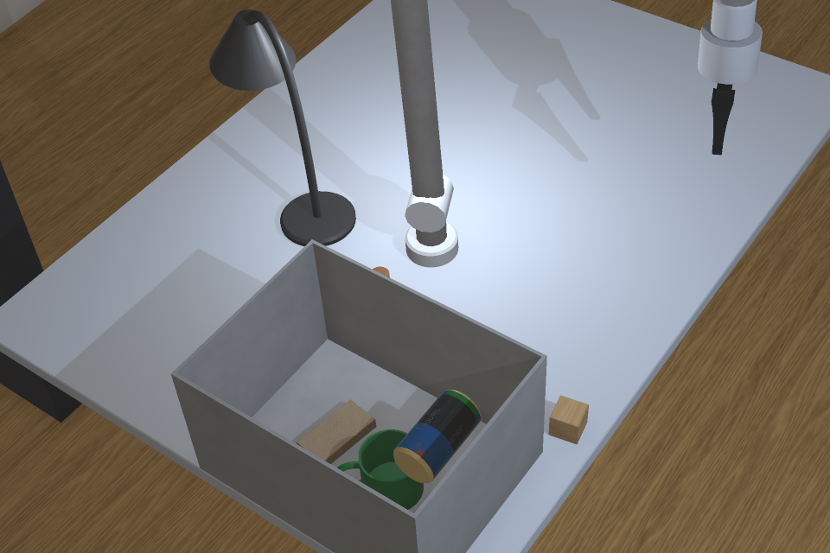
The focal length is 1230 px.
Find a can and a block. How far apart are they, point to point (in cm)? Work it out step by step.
Can: at (437, 435), depth ≈ 163.9 cm
Block: at (568, 419), depth ≈ 177.2 cm
Offset in the image plane ≈ 19.1 cm
Depth offset = 177.2 − 163.9 = 13.3 cm
Distance = √(offset in the image plane² + depth offset²) = √(19.1² + 13.3²) = 23.3 cm
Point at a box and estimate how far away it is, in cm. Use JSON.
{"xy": [338, 432], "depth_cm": 180.2}
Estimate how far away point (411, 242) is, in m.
2.045
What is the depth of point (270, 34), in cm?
188.9
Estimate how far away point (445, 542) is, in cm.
159.4
